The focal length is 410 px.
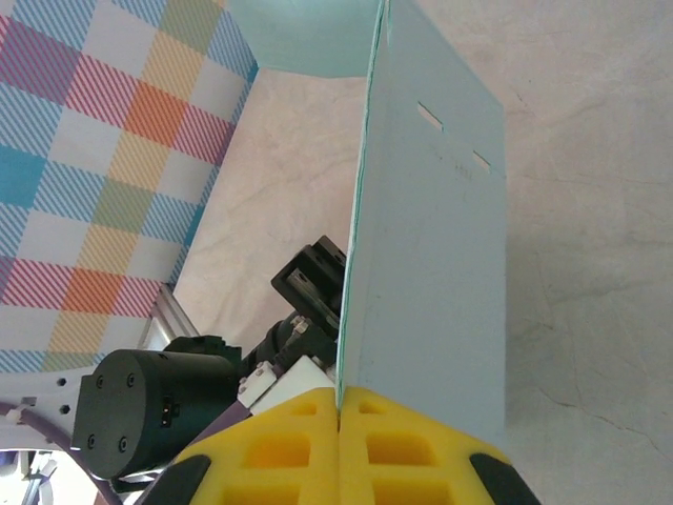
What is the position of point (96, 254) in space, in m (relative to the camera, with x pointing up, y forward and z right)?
(0.000, 0.751, -0.431)

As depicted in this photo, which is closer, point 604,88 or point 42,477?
point 604,88

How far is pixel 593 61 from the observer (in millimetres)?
323

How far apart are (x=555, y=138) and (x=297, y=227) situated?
32.6cm

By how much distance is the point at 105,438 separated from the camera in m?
0.185

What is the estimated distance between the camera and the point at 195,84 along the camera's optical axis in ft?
2.432

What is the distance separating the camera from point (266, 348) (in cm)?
23.4

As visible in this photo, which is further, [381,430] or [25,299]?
[25,299]

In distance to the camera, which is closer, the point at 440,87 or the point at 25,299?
the point at 440,87

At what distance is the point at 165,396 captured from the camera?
0.182 m

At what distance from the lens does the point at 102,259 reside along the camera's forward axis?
0.761m

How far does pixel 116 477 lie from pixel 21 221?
653 millimetres

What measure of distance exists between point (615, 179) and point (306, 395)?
308mm

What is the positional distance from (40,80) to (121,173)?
6.88 inches

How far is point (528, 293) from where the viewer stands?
12.73 inches

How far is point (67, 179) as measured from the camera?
0.680 meters

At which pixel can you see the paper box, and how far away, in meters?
[432,242], 0.150 meters

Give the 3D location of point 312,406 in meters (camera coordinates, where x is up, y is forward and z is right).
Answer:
(-0.030, 0.082, -0.004)
